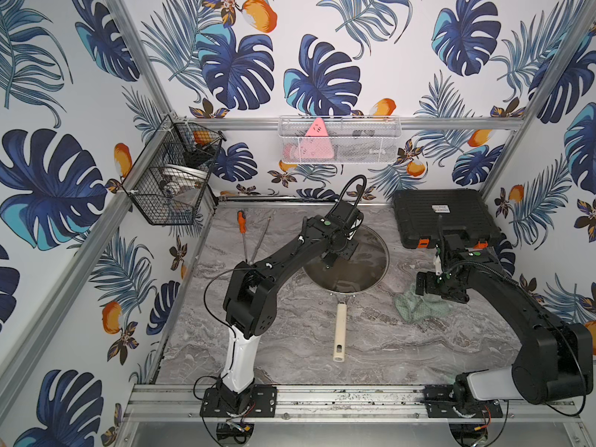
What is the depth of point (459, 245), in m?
0.70
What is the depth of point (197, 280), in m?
1.01
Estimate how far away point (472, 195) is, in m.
1.20
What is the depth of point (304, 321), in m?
0.91
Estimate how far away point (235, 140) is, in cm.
103.8
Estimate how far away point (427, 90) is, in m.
0.88
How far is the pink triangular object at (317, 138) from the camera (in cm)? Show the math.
Edges: (317, 118), (317, 159)
Real size ≈ 13.1 cm
Apparent size = 159 − 118 = 41 px
Focal length ≈ 280 px
Distance = focal length × real size ÷ apparent size = 280 × 13.1 ÷ 41 = 89.5 cm
